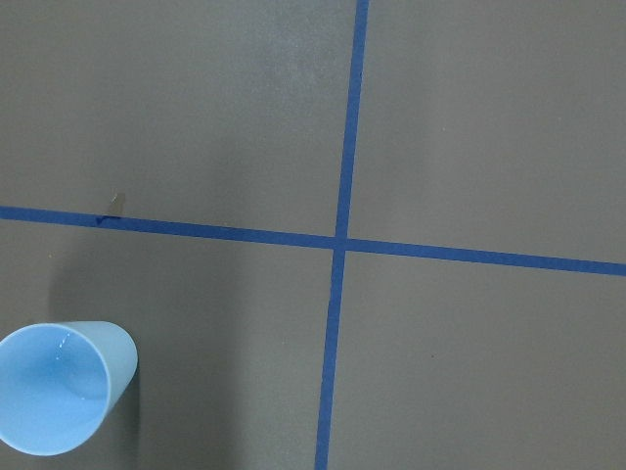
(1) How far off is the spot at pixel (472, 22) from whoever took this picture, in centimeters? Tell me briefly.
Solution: 37.8 cm.
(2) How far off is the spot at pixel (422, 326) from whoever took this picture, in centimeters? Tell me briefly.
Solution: 36.6 cm.
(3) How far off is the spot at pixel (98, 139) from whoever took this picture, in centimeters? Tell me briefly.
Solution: 35.7 cm.
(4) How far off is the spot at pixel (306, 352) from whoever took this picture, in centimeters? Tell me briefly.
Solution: 36.0 cm.
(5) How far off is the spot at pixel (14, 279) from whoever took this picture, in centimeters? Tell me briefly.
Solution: 34.8 cm.
